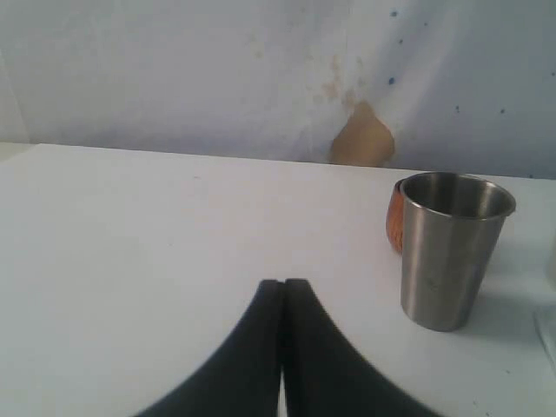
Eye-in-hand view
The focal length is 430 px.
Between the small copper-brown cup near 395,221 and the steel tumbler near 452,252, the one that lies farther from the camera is the small copper-brown cup.
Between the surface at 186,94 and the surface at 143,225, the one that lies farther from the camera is the surface at 186,94.
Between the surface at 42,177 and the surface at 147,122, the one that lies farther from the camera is the surface at 147,122.
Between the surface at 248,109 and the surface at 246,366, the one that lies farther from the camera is the surface at 248,109.
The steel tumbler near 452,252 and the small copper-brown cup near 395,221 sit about 119 mm from each other.
